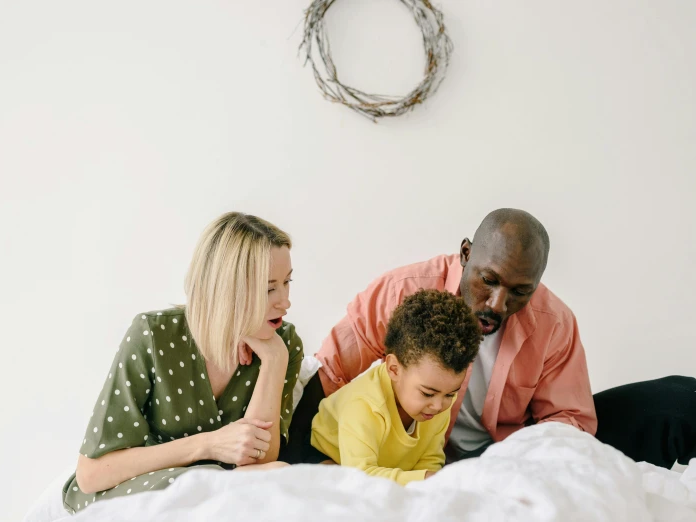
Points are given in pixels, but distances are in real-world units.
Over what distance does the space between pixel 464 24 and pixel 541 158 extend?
1.59ft

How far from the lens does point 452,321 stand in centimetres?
144

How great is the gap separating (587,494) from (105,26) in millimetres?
1875

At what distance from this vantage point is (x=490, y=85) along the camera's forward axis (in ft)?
7.42

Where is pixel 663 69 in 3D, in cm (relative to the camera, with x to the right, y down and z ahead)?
(102, -62, 229)

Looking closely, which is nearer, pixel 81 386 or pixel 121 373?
pixel 121 373

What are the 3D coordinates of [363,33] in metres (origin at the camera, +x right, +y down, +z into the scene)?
(0.05, -0.70, 2.20)

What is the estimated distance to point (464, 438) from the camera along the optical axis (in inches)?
69.6

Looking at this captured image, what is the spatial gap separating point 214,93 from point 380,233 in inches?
26.0

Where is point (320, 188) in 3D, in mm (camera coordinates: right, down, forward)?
(-85, -225, 2227)

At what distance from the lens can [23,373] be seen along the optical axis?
2.18 meters

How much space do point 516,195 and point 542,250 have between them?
2.21 ft

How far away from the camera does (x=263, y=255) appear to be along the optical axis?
1432 millimetres

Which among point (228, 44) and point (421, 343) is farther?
point (228, 44)

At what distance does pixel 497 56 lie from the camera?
225 centimetres

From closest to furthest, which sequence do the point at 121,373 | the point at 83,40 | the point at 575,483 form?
the point at 575,483
the point at 121,373
the point at 83,40

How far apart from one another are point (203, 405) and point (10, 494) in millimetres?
1094

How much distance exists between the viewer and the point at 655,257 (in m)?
2.34

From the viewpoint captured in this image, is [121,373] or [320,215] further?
[320,215]

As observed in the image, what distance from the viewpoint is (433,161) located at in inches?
88.8

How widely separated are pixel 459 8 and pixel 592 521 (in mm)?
1758

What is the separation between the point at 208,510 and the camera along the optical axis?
82 centimetres

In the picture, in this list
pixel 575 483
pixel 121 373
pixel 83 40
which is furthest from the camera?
pixel 83 40
